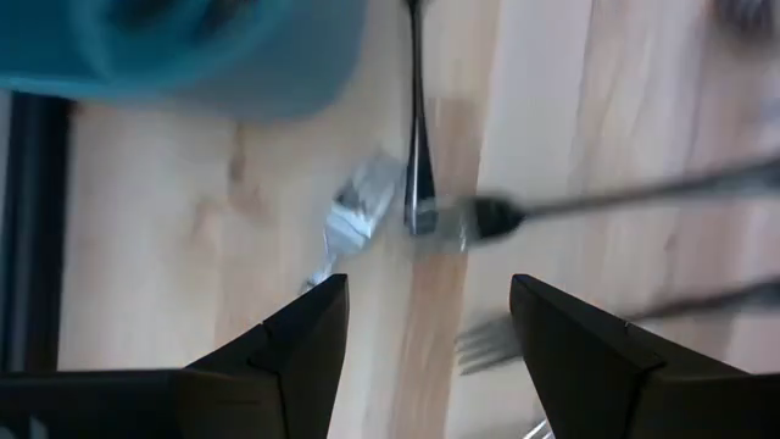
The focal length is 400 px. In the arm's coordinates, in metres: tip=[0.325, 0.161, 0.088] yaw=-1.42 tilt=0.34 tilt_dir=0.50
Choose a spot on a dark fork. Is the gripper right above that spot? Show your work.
Dark fork: pixel (489, 349)
Where the gripper would land: (437, 257)
Error right in the image ≈ 0.025 m
Error up in the image ≈ -0.046 m
Image right, in the arm's axes = (cos(yaw), sin(yaw)) = (cos(-1.42), sin(-1.42)) = (0.150, -0.989)
Image up, in the arm's axes = (-sin(yaw), cos(yaw)) = (0.989, 0.150)
Move = error right × image right + error up × image up = 0.025 × (0.150, -0.989) + (-0.046) × (0.989, 0.150) = (-0.042, -0.032) m
Goal = tip + move = (0.325, 0.161) + (-0.042, -0.032) = (0.283, 0.129) m
Distance to move = √((-0.042)² + (-0.032)²) = 0.053 m
Lined up (within 0.02 m)? 0.053 ≥ 0.02, so no
